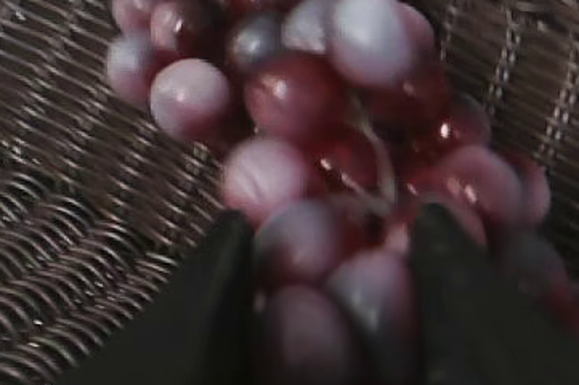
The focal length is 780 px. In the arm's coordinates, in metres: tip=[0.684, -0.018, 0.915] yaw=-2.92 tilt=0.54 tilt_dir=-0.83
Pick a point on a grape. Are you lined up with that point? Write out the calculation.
Grape: at (303, 347)
Spot straight below the gripper: (334, 275)
Offset right in the image ≈ 0.002 m
Offset up in the image ≈ -0.006 m
Image right, in the arm's axes = (cos(yaw), sin(yaw)) = (cos(-2.92), sin(-2.92)) = (-0.976, -0.220)
Image up, in the arm's axes = (-sin(yaw), cos(yaw)) = (0.220, -0.976)
Move = offset right * image right + offset up * image up = 0.002 * (-0.976, -0.220) + (-0.006) * (0.220, -0.976) = (-0.003, 0.005) m
Goal = tip + move = (0.684, -0.018) + (-0.003, 0.005) = (0.681, -0.013) m
Length of the move = sqrt((-0.003)^2 + 0.005^2) = 0.006 m
Lined up (within 0.02 m)? 0.006 < 0.02, so yes
